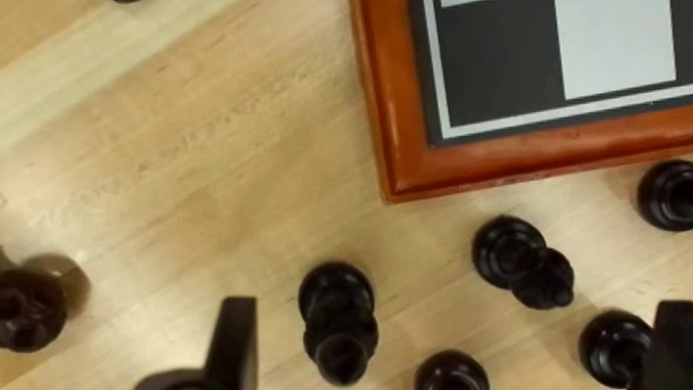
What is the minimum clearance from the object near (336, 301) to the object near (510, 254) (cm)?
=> 4.1 cm
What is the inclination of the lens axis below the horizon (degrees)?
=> 82 degrees
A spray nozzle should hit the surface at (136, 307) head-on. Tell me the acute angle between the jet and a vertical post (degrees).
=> 0 degrees
